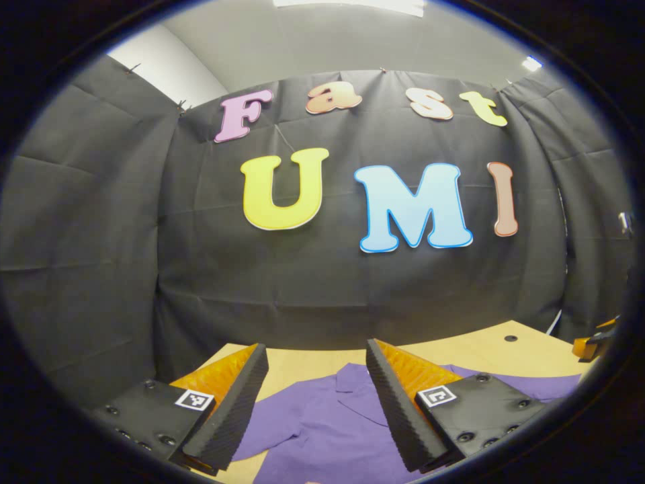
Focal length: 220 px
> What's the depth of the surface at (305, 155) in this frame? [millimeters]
That's 805 millimeters.
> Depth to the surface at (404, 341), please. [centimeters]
Looks like 66 centimeters.
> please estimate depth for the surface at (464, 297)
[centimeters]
Maybe 65 centimeters.
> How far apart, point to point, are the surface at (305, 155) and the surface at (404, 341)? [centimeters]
Looks like 89 centimeters.
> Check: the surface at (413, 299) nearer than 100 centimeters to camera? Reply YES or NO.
YES
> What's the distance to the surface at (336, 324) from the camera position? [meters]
It's about 0.69 meters away.
